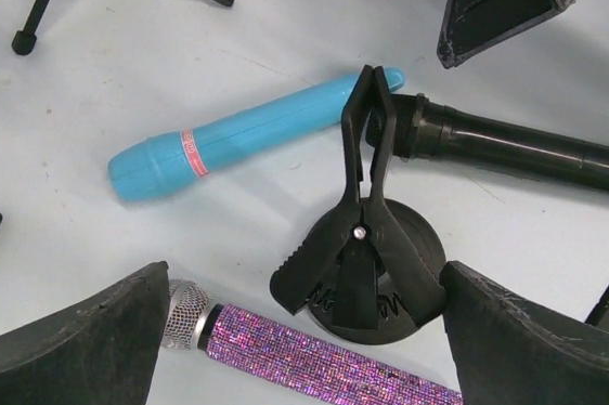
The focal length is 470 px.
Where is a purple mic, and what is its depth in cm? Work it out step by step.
Position in the image: (334, 369)
Edge pixels: (303, 393), (322, 340)
Apparent span = sqrt((322 - 303)^2 + (393 - 340)^2) = 56 px
Physical span ≈ 3.8 cm
Distance from the camera = focal length * physical span / apparent span = 470 * 3.8 / 56 = 31.9 cm
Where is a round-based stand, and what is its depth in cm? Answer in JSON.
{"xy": [365, 237], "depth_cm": 14.6}
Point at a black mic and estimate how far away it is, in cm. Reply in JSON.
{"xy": [552, 153], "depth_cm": 32.1}
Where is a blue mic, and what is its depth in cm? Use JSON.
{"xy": [248, 138], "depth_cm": 34.9}
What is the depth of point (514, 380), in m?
0.10
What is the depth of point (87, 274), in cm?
38.2
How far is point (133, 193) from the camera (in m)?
0.35
